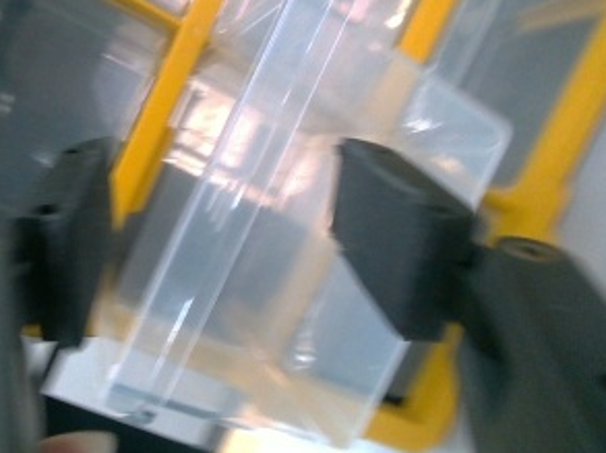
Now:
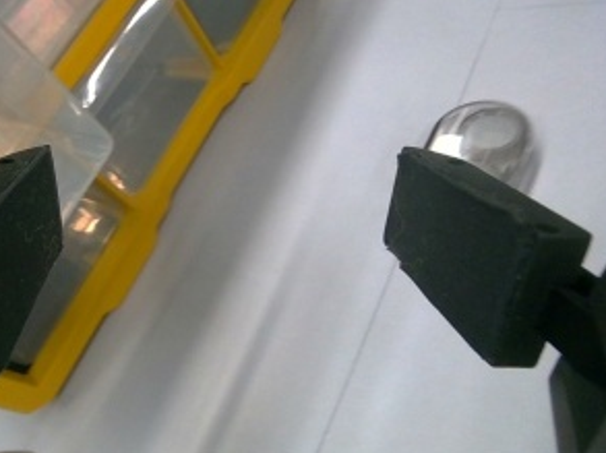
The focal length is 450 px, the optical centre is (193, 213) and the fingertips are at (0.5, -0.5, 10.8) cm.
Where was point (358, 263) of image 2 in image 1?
out of view
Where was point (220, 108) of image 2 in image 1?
out of view
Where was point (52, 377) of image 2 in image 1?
[437, 416]
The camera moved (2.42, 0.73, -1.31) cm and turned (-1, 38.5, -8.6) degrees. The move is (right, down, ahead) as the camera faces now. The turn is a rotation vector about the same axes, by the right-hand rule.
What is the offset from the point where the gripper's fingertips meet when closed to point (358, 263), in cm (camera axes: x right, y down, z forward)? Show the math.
Match in image 1: out of view, so can't triangulate
Estimated depth ≈ 22.3 cm
Right of the camera = (x - centre x) × depth / focal length = (358 - 193) × 22.3 / 450 = 8.2 cm
Down from the camera = (y - centre y) × depth / focal length = (263 - 213) × 22.3 / 450 = 2.5 cm
Offset = (right, down, depth) - fingertips = (8.2, 2.5, 22.3) - (0.5, -0.5, 10.8) = (7.7, 3.0, 11.5) cm
Would closing now pinch that exact spot? no
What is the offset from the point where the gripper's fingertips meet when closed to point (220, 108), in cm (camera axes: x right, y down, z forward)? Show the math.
Match in image 1: out of view, so can't triangulate
Estimated depth ≈ 32.2 cm
Right of the camera = (x - centre x) × depth / focal length = (220 - 193) × 32.2 / 450 = 1.9 cm
Down from the camera = (y - centre y) × depth / focal length = (108 - 213) × 32.2 / 450 = -7.5 cm
Offset = (right, down, depth) - fingertips = (1.9, -7.5, 32.2) - (0.5, -0.5, 10.8) = (1.4, -7.0, 21.4) cm
Would closing now pinch that exact spot? no
